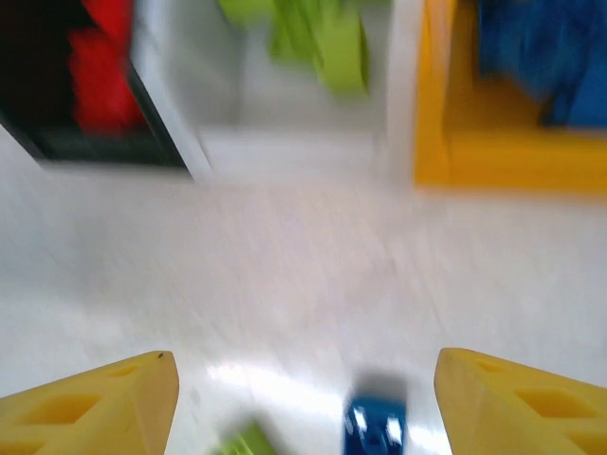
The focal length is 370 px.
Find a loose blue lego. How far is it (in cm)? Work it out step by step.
Location: (376, 427)
Opposite edges: (343, 423), (406, 423)
Size in pixels = 406 - 343 = 63 px
True size ≈ 3.3 cm
Distance = focal length × true size / size in pixels = 370 × 3.3 / 63 = 19.4 cm
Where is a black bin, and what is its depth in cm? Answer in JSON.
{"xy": [57, 143], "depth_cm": 23.0}
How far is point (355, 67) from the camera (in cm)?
19.2
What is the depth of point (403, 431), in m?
0.192
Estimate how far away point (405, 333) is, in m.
0.207
